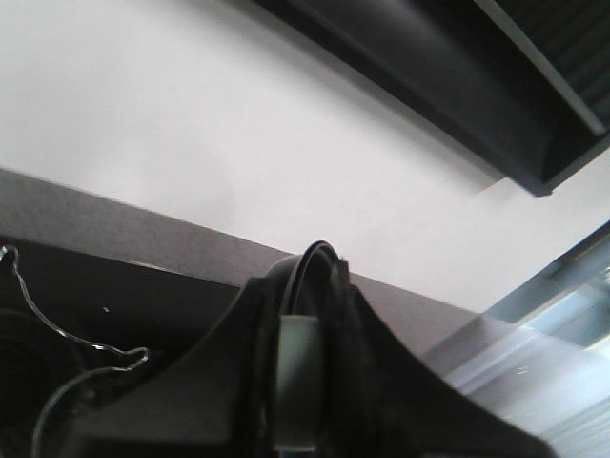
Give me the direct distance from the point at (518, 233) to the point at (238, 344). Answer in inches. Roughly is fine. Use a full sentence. Measured in 3D, the distance from the point at (518, 233) to the point at (238, 344) is 37 in.
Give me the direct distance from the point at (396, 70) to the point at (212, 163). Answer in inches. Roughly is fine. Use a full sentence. Measured in 3D, the distance from the point at (396, 70) to the point at (212, 163) is 10 in.
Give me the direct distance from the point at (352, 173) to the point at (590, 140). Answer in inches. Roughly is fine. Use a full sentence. Measured in 3D, the distance from the point at (352, 173) to the point at (590, 140) is 13 in.
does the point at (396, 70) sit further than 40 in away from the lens no
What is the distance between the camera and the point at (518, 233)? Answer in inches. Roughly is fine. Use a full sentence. The point at (518, 233) has a depth from the camera of 36 in.
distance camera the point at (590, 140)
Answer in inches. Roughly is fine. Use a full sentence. The point at (590, 140) is at a depth of 26 in.
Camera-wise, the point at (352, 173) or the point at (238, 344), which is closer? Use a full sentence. Between the point at (352, 173) and the point at (238, 344), the one that comes first in depth is the point at (238, 344).
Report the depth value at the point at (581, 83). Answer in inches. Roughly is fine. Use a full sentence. The distance from the camera to the point at (581, 83) is 24 in.
